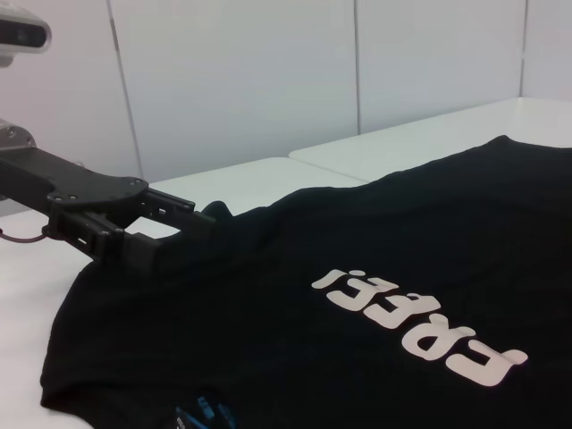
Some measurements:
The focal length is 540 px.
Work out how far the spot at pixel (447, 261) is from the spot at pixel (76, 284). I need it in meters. 0.31 meters
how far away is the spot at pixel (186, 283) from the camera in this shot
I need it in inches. 18 inches
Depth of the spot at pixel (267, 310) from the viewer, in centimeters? 41 centimeters
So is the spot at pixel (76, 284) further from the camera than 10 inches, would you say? yep
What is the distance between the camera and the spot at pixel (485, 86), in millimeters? 1061 millimeters
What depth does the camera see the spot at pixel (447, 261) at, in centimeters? 46 centimeters
